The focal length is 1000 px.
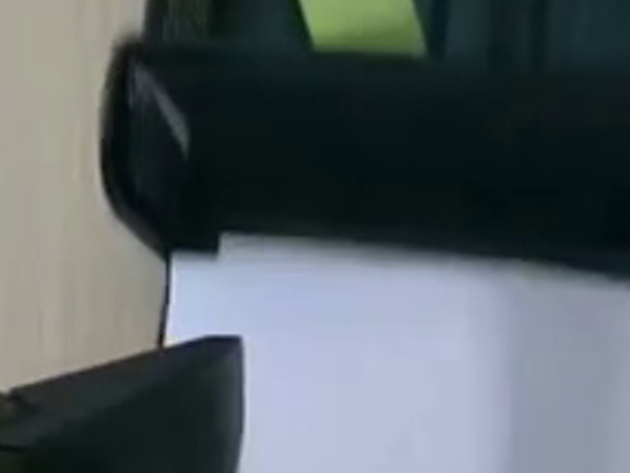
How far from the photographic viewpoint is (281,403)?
0.526 ft

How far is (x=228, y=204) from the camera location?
17.1 centimetres

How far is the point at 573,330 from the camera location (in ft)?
0.522

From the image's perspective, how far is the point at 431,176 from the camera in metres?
0.165

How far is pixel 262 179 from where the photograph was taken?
0.171 meters

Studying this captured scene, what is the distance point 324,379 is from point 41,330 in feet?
0.190

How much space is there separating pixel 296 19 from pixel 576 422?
91 mm

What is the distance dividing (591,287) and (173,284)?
0.069 metres

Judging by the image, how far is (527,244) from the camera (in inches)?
6.71

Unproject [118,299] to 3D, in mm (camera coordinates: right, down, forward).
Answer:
(-36, 11, 185)

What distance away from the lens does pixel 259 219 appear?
16.9 cm

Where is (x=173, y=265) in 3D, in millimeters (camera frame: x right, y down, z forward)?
(-23, 5, 167)

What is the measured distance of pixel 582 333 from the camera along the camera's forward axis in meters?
0.159

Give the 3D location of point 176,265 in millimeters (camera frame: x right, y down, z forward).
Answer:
(-23, 5, 166)

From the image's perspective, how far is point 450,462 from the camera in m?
0.154
